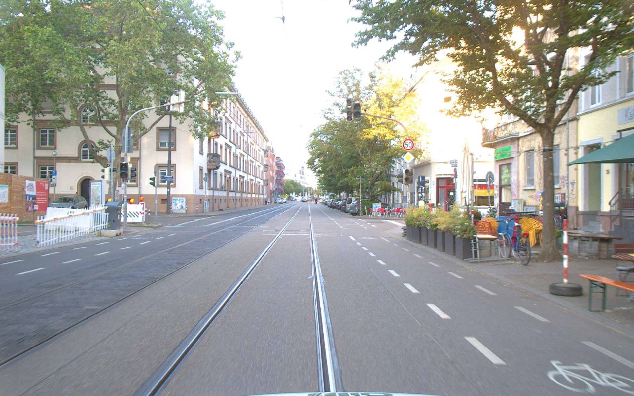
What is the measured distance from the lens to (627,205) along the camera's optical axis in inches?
708

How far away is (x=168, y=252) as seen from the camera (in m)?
13.6

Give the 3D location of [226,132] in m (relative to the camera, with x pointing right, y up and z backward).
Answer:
(-11.80, 7.26, -65.55)

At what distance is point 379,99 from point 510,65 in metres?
37.0

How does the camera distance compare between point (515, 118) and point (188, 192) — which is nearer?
point (515, 118)

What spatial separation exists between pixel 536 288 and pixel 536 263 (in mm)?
3209

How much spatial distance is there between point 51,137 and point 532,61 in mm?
44941

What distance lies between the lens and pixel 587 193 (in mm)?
20770

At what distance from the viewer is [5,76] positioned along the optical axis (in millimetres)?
31769

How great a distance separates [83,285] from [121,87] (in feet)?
120

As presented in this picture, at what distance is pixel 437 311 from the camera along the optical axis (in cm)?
703

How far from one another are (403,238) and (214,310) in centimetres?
1411

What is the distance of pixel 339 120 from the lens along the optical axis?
1912 inches

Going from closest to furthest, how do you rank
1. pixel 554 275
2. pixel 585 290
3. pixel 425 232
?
pixel 585 290, pixel 554 275, pixel 425 232

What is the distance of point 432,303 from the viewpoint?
743cm

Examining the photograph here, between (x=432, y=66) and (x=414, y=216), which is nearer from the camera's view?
(x=432, y=66)

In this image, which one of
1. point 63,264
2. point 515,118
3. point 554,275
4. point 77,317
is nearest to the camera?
point 77,317

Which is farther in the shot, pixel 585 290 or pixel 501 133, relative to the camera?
pixel 501 133

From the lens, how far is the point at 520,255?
43.5 feet

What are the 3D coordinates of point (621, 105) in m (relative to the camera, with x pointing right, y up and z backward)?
(10.39, 2.97, -18.47)

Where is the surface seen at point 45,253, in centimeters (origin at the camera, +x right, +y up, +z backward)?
(-721, -146, -1386)

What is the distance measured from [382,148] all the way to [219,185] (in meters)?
21.7

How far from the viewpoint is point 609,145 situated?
8.14m
